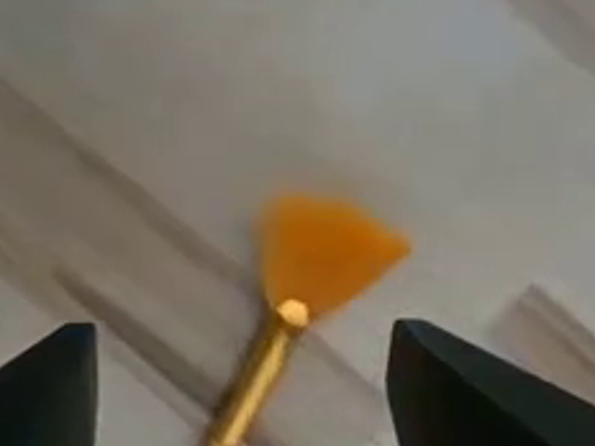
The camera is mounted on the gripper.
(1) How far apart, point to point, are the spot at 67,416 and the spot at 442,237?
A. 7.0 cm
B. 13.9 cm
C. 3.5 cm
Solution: A
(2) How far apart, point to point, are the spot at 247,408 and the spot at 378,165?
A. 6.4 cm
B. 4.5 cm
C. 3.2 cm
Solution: B
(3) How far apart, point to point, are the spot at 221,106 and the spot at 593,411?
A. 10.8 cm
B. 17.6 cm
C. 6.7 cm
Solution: C
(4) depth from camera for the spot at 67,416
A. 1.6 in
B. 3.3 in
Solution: B
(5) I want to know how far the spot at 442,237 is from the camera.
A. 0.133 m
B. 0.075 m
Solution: A
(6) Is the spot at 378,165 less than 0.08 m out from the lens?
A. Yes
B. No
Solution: B
